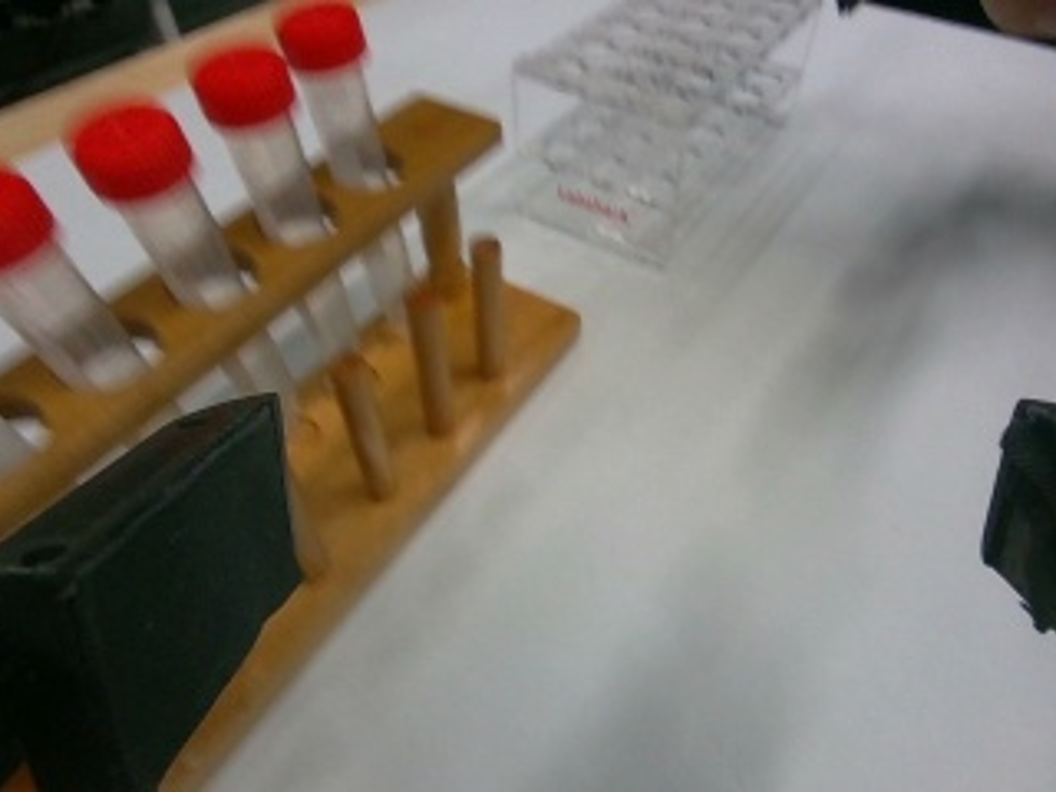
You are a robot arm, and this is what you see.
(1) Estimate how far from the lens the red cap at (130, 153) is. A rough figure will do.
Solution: Approximately 14 cm
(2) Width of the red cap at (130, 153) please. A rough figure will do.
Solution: Approximately 2 cm
